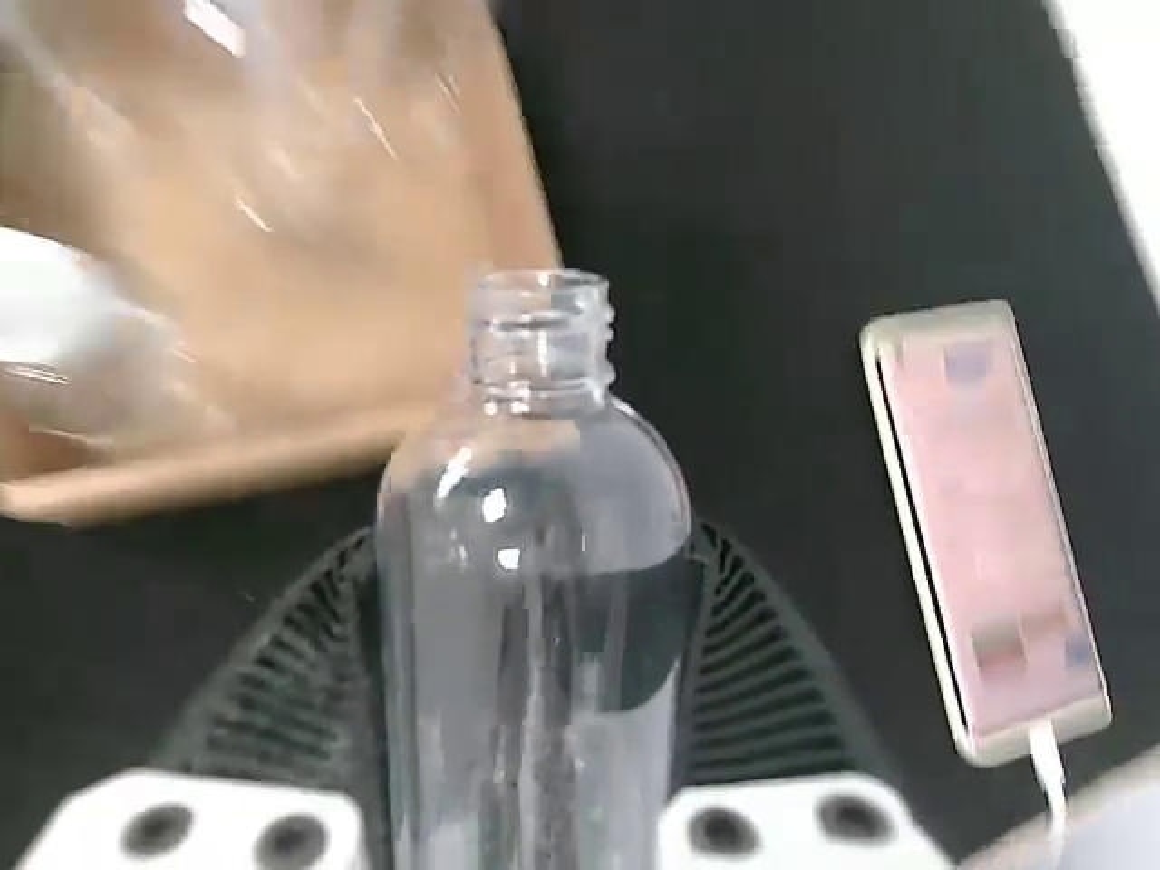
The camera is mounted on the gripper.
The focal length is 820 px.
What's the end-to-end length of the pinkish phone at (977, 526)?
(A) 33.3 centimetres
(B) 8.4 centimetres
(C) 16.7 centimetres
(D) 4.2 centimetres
C
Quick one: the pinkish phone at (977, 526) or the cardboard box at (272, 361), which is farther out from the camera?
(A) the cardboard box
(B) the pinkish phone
B
